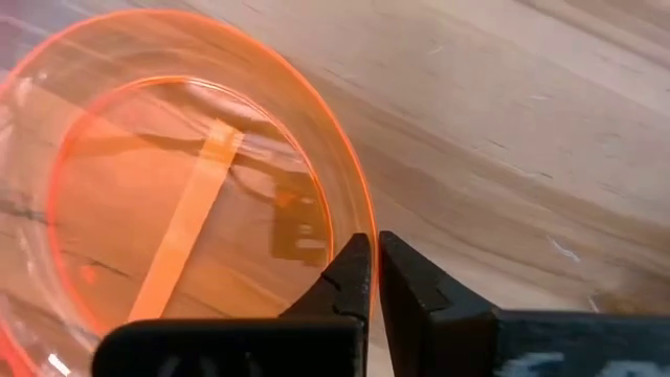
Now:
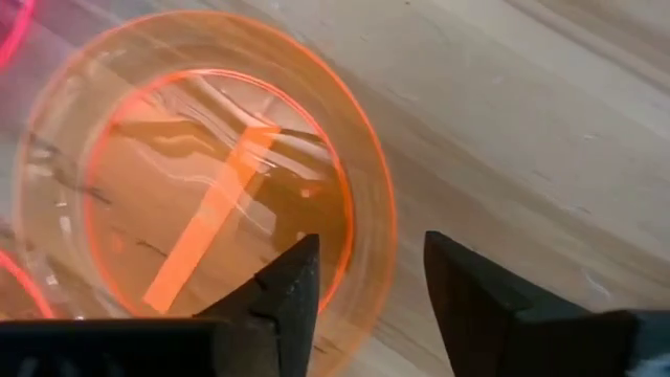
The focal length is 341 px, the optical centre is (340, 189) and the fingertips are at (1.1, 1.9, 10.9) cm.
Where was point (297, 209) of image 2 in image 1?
[272, 213]
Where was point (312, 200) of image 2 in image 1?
[285, 202]
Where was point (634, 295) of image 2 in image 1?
[601, 256]
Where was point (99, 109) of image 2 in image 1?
[44, 137]
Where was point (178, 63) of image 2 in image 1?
[125, 75]
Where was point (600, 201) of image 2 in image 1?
[560, 165]
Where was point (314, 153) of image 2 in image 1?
[281, 155]
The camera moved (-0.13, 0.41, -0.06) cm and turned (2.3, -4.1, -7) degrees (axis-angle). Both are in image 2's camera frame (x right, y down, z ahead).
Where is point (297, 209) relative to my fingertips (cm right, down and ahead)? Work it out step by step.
Same point in image 1: (272, 213)
Lens distortion: small
Corrected for the turn = (272, 213) rotated by (-2.3, 4.1, 7) degrees = (294, 219)
Parallax in y = 219 - 209 = 10 px
Pixels from centre = 219 - 189 = 30 px
Depth = (focal length · move down - pixels from centre · move ahead) / parallax = (341 · 0.41 - 30 · (-0.06)) / 10 = (139.81 - (-1.8)) / 10 = 141.61 / 10 = 14.2 cm
Right of the camera = (x - centre x) · depth / focal length = (297 - 340) · 14.2 / 341 = -1.8 cm
Down from the camera = (y - centre y) · depth / focal length = (209 - 189) · 14.2 / 341 = 0.8 cm
From the fingertips = (right, down, depth) - fingertips = (-1.8, 0.8, 14.2) - (1.1, 1.9, 10.9) = (-2.9, -1.1, 3.3) cm
Would the fingertips close on that exact spot? no
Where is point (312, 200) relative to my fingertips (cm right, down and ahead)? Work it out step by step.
Same point in image 1: (285, 202)
Lens distortion: small
Corrected for the turn = (285, 202) rotated by (-2.3, 4.1, 7) degrees = (308, 210)
Parallax in y = 210 - 200 = 10 px
Pixels from centre = 210 - 189 = 21 px
Depth = (focal length · move down - pixels from centre · move ahead) / parallax = (341 · 0.41 - 21 · (-0.06)) / 10 = (139.81 - (-1.26)) / 10 = 141.07 / 10 = 14.1 cm
Right of the camera = (x - centre x) · depth / focal length = (312 - 340) · 14.1 / 341 = -1.2 cm
Down from the camera = (y - centre y) · depth / focal length = (200 - 189) · 14.1 / 341 = 0.5 cm
From the fingertips = (right, down, depth) - fingertips = (-1.2, 0.5, 14.1) - (1.1, 1.9, 10.9) = (-2.3, -1.4, 3.2) cm
Would the fingertips close on that exact spot? no
